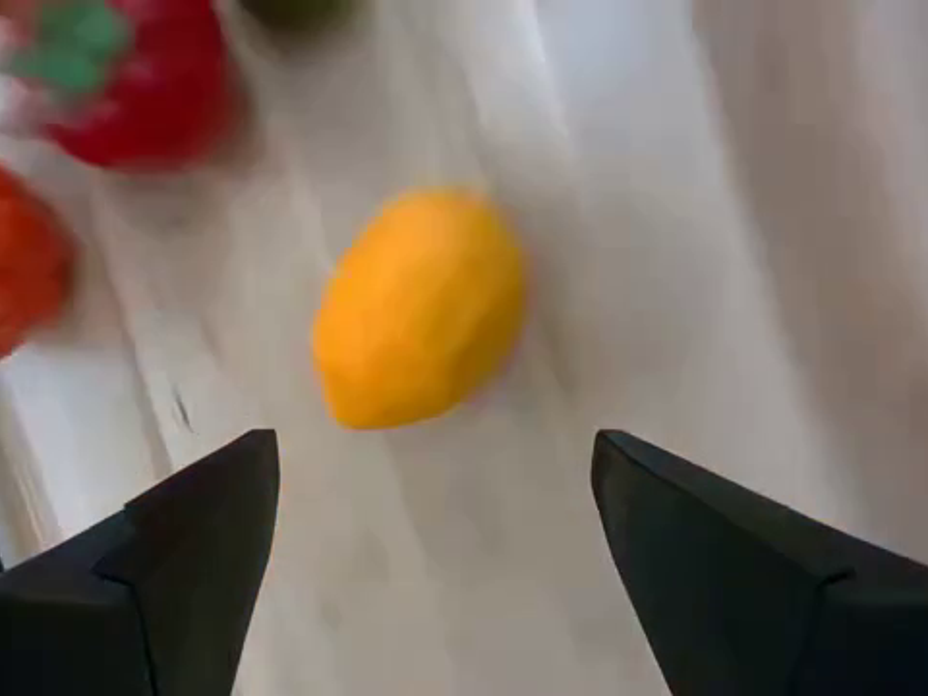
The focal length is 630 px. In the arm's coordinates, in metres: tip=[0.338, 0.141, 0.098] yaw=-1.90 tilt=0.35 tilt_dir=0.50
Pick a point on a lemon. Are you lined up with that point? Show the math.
Lemon: at (422, 308)
Going straight down, the gripper lands at: (503, 372)
Gap right in the picture ≈ -0.018 m
Gap up in the picture ≈ 0.024 m
Picture right, in the arm's axes = (cos(yaw), sin(yaw)) = (cos(-1.90), sin(-1.90)) = (-0.323, -0.946)
Picture up, in the arm's axes = (-sin(yaw), cos(yaw)) = (0.946, -0.323)
Move = gap right × picture right + gap up × picture up = -0.018 × (-0.323, -0.946) + 0.024 × (0.946, -0.323) = (0.029, 0.009) m
New position = tip + move = (0.338, 0.141) + (0.029, 0.009) = (0.367, 0.150) m
Length of the move = √(0.029² + 0.009²) = 0.030 m
Lined up (within 0.02 m)? 0.030 ≥ 0.02, so no
